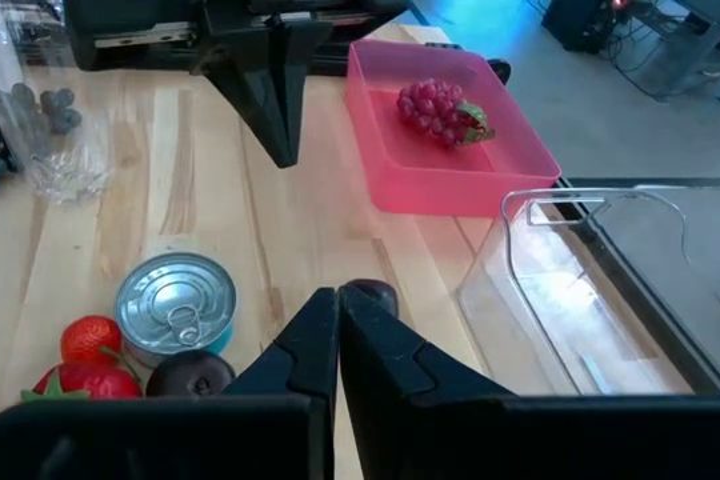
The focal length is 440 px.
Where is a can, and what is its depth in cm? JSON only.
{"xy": [175, 306], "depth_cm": 31.4}
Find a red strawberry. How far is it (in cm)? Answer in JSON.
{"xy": [74, 380], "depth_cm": 23.9}
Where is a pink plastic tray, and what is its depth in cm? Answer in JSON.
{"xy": [427, 179], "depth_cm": 41.3}
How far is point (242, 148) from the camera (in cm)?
48.5
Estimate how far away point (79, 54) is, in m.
0.200
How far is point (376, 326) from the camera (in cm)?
8.2
